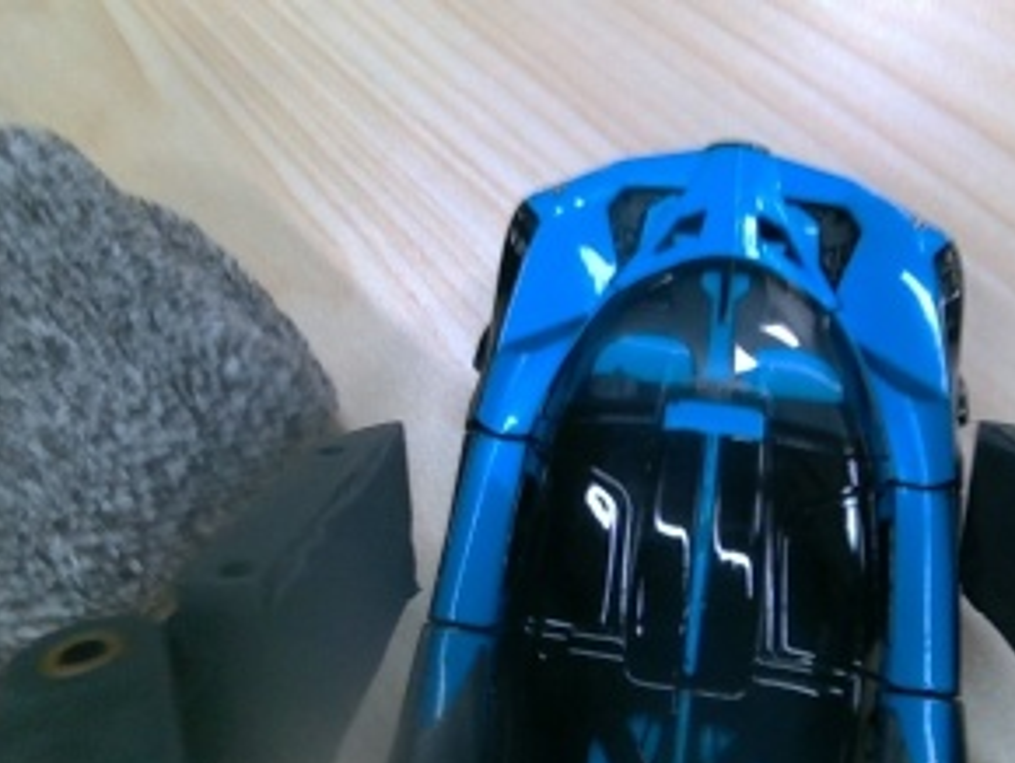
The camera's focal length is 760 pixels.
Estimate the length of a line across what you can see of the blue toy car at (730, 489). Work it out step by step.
Real size ≈ 5.5 cm
Edge pixels: (460, 489), (957, 489)
Size in the image = 957 - 460 = 497 px
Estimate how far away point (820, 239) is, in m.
0.110
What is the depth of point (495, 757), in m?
0.070
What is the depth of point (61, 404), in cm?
9.3
